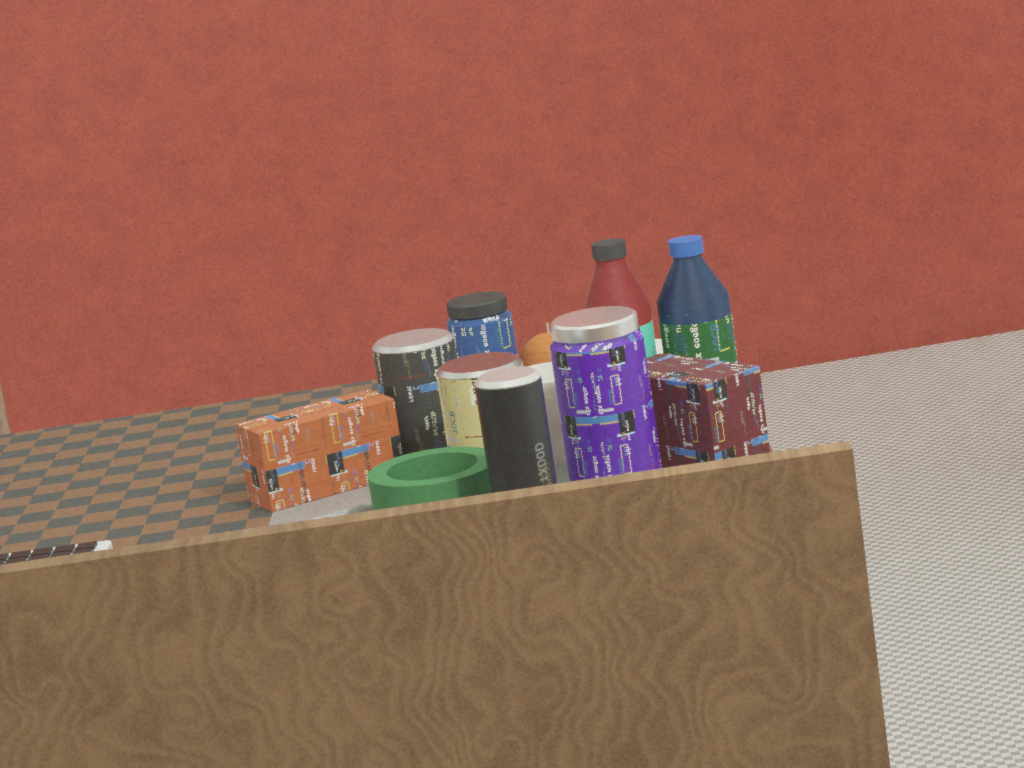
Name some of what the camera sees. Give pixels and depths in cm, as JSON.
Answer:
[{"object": "can", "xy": [515, 429], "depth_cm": 197.9}]

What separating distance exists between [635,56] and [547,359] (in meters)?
3.27

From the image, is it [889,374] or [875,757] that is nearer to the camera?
[875,757]

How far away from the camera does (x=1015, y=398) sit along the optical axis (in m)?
5.29

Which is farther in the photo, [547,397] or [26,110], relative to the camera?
[26,110]

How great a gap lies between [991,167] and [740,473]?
4228 mm

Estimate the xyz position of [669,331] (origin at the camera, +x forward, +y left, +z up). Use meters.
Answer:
(2.221, -0.137, 0.046)

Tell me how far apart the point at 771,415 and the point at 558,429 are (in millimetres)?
3277

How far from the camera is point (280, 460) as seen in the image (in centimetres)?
219.8

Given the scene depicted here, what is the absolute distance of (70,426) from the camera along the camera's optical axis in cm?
262.8

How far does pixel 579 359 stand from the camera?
80.73 inches

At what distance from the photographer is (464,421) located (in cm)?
213.3

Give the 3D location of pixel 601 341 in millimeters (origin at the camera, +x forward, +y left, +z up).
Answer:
(2048, -72, 34)

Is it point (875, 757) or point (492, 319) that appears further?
point (492, 319)

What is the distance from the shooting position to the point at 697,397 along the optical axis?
209.9 centimetres

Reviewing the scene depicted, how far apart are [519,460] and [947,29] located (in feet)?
12.80

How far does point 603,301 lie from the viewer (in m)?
2.20

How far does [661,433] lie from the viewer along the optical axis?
2148mm
